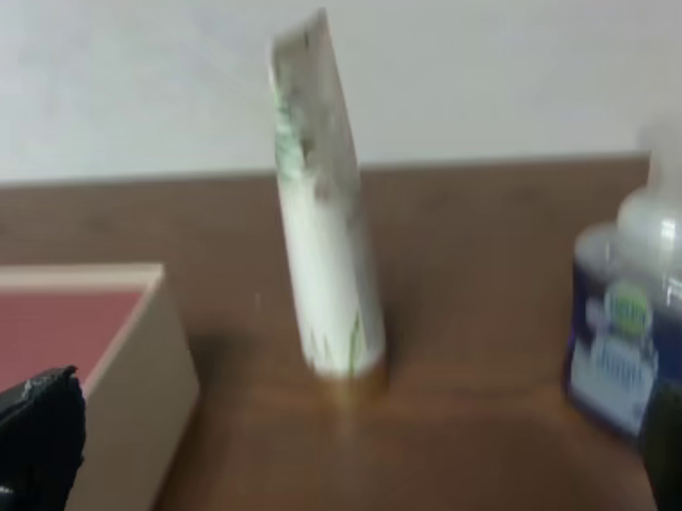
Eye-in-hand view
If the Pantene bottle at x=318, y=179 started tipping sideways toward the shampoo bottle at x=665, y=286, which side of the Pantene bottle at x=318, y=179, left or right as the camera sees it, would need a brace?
right
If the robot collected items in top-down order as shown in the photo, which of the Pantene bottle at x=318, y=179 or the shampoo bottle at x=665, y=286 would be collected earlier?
the Pantene bottle
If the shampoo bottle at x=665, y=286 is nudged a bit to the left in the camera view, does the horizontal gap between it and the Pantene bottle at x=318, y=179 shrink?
yes
